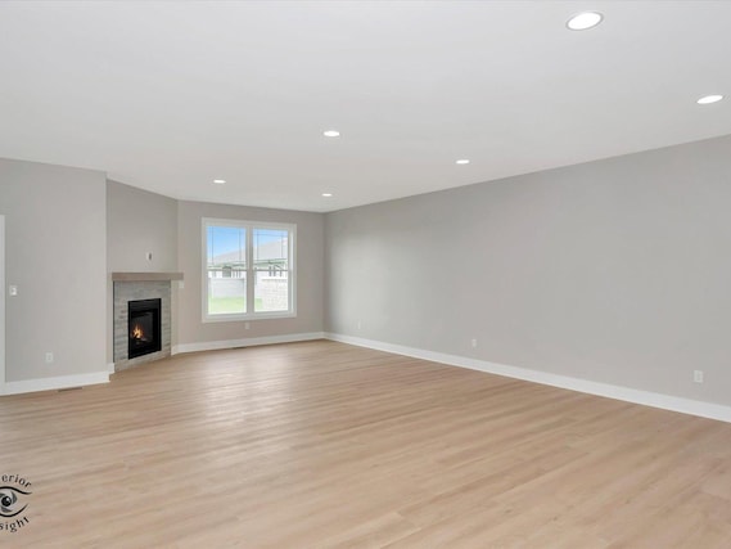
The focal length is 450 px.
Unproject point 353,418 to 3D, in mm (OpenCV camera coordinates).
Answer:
(-108, 1346, 4239)

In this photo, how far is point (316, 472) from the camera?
10.1 feet

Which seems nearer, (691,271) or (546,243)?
(691,271)

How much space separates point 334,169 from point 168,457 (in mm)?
3526

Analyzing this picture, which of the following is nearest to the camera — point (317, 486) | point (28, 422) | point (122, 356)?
point (317, 486)

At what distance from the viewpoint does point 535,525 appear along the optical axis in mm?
2428

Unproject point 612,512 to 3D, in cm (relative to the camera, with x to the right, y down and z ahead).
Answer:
(139, 134, 254)

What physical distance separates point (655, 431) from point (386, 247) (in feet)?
16.3

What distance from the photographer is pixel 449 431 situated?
3876mm

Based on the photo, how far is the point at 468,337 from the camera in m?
6.56

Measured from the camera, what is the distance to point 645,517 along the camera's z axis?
2.49m

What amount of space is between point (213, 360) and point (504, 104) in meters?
5.65

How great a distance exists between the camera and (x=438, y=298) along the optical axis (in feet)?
22.9

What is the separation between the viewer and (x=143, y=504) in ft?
8.73

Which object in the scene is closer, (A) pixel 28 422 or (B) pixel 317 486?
(B) pixel 317 486

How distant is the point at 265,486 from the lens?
288 centimetres

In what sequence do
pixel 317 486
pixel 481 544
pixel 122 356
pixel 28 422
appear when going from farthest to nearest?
pixel 122 356
pixel 28 422
pixel 317 486
pixel 481 544

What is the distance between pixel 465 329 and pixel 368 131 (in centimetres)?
361

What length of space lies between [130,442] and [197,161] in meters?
2.99

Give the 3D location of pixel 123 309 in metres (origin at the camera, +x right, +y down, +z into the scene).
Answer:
(-3.43, 0.49, 6.48)

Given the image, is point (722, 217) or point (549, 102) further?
point (722, 217)

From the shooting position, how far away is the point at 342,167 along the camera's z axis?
17.7 ft

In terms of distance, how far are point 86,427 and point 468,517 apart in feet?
11.0
